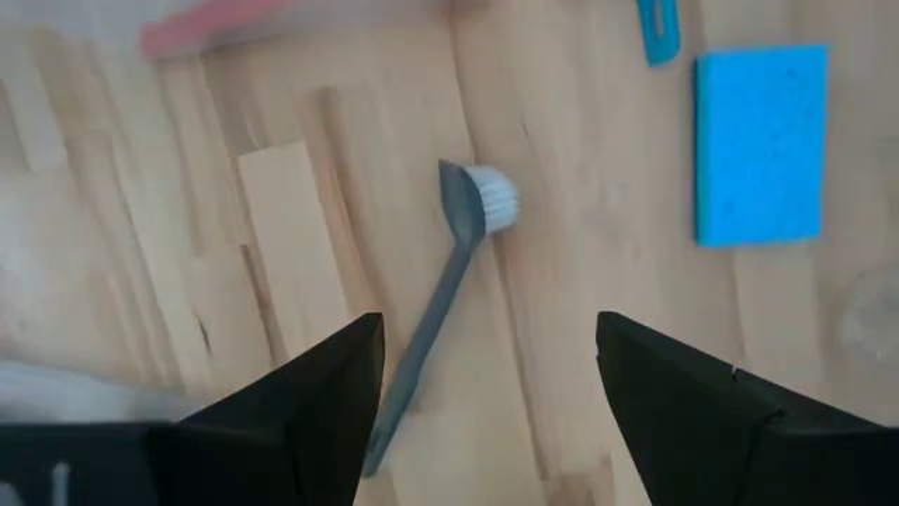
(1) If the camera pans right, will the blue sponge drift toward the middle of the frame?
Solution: yes
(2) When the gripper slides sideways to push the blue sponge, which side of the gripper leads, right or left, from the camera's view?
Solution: right
